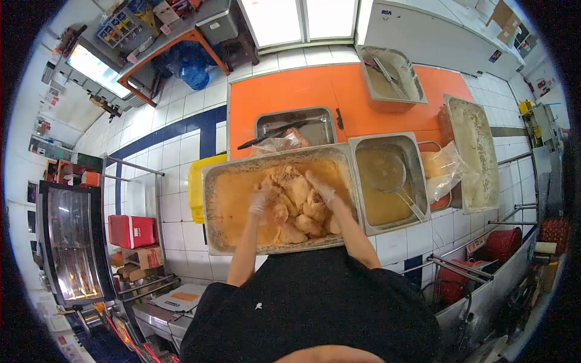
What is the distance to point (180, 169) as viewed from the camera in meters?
1.662

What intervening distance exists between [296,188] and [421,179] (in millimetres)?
445

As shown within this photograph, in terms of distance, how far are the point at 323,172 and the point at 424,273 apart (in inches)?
58.67

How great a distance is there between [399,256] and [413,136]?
121.5 cm

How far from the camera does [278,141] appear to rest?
658 millimetres

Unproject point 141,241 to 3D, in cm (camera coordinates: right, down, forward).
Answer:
(-140.8, 57.6, 125.6)

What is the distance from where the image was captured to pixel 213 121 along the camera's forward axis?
171.8cm

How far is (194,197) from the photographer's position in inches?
39.66

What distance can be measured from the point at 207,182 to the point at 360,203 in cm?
51.9

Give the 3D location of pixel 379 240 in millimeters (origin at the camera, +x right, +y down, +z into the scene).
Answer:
(719, 493, 1351)

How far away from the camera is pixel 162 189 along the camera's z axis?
1.647 metres

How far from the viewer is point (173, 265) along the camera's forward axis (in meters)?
1.489

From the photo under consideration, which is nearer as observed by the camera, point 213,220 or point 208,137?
point 213,220

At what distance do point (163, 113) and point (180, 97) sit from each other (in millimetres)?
299

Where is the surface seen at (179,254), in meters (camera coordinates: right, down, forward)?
(-1.135, 0.757, 1.538)

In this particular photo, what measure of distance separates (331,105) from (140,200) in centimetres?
206.2

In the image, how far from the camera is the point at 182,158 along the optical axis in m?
1.677

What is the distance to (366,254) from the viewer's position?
42.6 centimetres

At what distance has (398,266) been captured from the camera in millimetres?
1292
